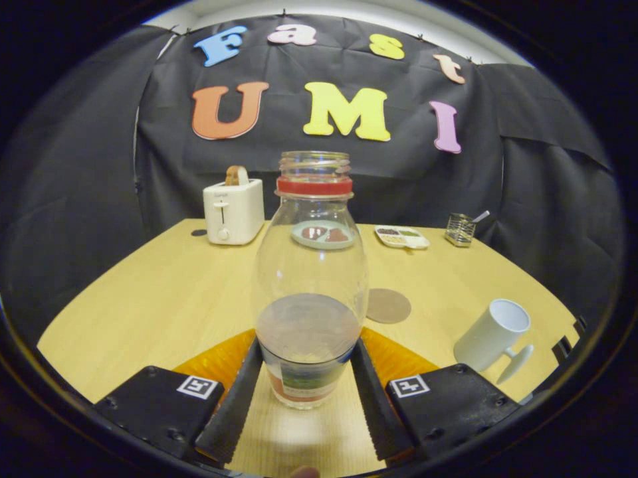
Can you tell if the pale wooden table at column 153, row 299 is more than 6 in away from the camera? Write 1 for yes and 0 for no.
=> 1
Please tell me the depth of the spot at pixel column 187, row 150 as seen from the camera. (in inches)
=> 27.2 in
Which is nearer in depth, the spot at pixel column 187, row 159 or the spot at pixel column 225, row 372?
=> The spot at pixel column 225, row 372
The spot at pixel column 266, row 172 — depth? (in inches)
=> 30.6 in
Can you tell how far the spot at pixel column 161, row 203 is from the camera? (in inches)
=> 29.3 in
